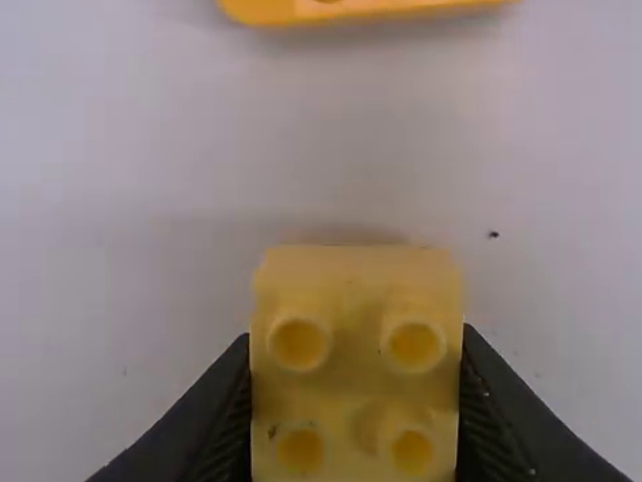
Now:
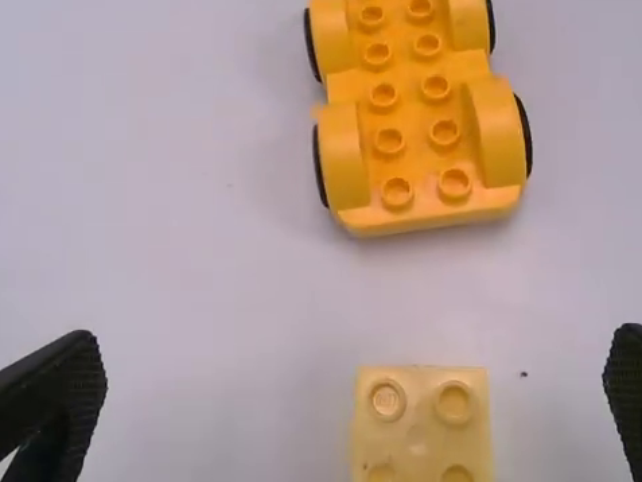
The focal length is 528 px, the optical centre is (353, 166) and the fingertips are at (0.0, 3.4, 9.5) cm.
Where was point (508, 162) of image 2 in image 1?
out of view
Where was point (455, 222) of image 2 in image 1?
[426, 17]
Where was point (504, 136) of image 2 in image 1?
out of view
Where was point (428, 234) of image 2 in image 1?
[378, 30]
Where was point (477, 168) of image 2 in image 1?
out of view
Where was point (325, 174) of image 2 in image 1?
out of view
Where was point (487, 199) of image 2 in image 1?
out of view
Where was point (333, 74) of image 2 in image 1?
out of view
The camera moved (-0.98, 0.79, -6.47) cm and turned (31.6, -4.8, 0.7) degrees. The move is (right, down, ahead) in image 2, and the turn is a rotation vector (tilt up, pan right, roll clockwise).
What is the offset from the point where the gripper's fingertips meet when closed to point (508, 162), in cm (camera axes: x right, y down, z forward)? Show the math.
Match in image 1: out of view, so can't triangulate
Estimated depth: about 14.3 cm
Right of the camera = (x - centre x) * depth / focal length = (508 - 353) * 14.3 / 528 = 4.2 cm
Down from the camera = (y - centre y) * depth / focal length = (162 - 166) * 14.3 / 528 = -0.1 cm
Offset = (right, down, depth) - fingertips = (4.2, -0.1, 14.3) - (0.0, 3.4, 9.5) = (4.2, -3.5, 4.8) cm
Is that point where the fingertips would close? no
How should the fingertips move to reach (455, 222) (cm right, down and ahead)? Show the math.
Match in image 1: (426, 17)
Lens distortion: small
Corrected for the turn = (426, 17) rotated by (-31.6, 4.8, -0.7) degrees = (473, 315)
Shift in y = 315 - 222 = 93 px
Pixels from centre = 315 - 166 = 149 px
Depth = (focal length * move down - pixels from centre * move ahead) / shift = (528 * 0.79 - 149 * (-6.47)) / 93 = (417.12 - (-964.03)) / 93 = 1381.15 / 93 = 14.9 cm
Right of the camera = (x - centre x) * depth / focal length = (455 - 353) * 14.9 / 528 = 2.9 cm
Down from the camera = (y - centre y) * depth / focal length = (222 - 166) * 14.9 / 528 = 1.6 cm
Offset = (right, down, depth) - fingertips = (2.9, 1.6, 14.9) - (0.0, 3.4, 9.5) = (2.9, -1.8, 5.4) cm
Is that point where the fingertips would close? no
